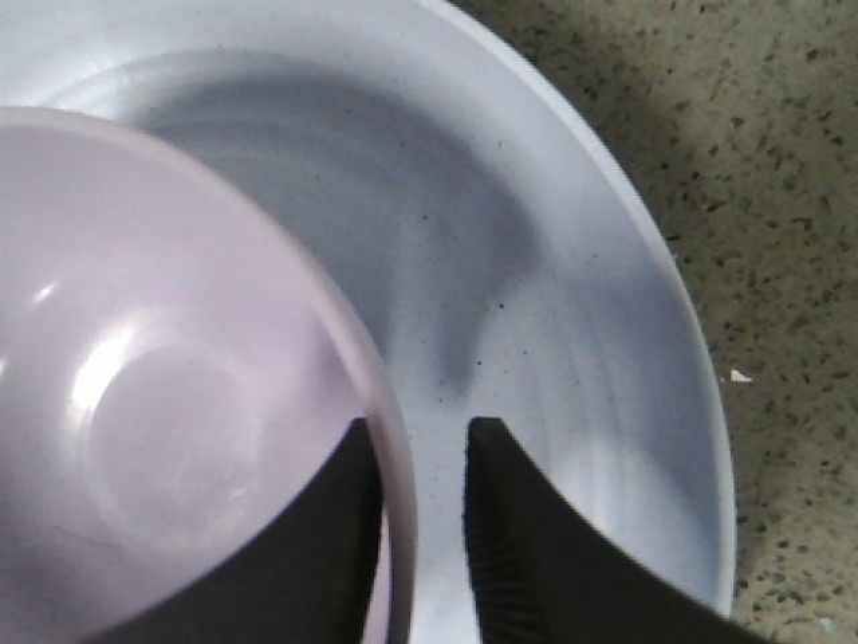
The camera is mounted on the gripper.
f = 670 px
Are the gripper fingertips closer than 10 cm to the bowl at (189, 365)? yes
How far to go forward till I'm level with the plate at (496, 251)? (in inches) 1.1 in
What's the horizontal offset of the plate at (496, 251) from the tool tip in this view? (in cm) right by 1.4 cm
